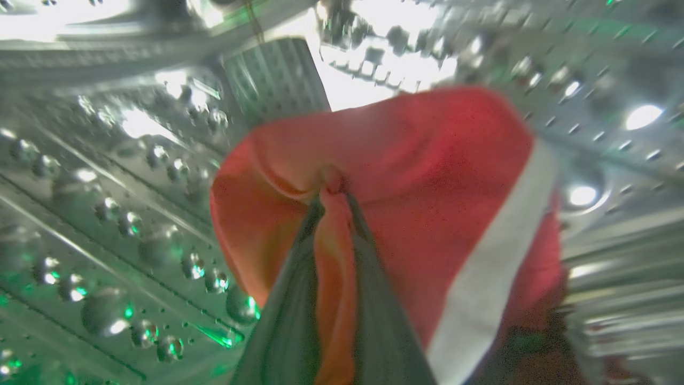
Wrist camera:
Seen from the camera, pixel (624, 40) lies at a depth of 20 cm.
Relative to the camera, pixel (630, 176) sits at a depth of 23 cm.
The segment joining pixel (630, 176) and pixel (624, 40) has a length of 12 cm.
